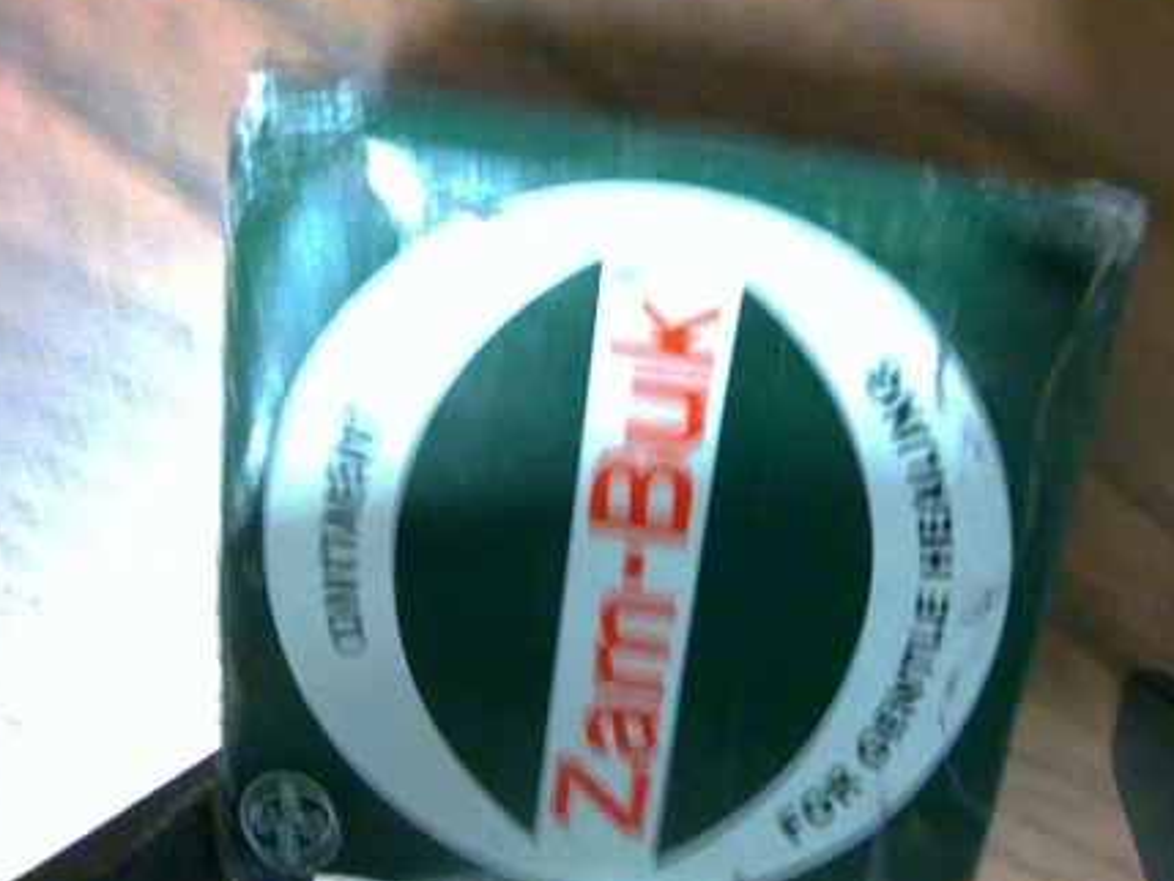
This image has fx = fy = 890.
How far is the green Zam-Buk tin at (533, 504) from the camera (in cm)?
6.7
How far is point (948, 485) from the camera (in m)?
0.07
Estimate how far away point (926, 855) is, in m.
0.07
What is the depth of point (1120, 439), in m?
0.09
